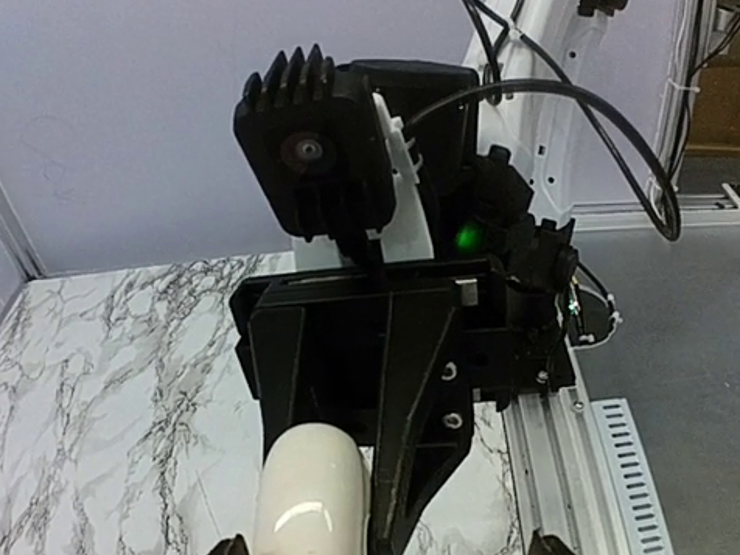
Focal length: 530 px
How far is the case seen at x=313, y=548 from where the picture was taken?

Somewhere near 9.7cm.

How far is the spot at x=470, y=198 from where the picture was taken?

Somewhere near 28.7cm.

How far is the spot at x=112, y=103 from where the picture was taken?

Somewhere near 62.5cm.

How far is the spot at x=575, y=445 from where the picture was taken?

Somewhere near 43.8cm.

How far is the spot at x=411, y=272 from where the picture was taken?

Somewhere near 18.4cm.

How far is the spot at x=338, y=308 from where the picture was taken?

Somewhere near 17.1cm.

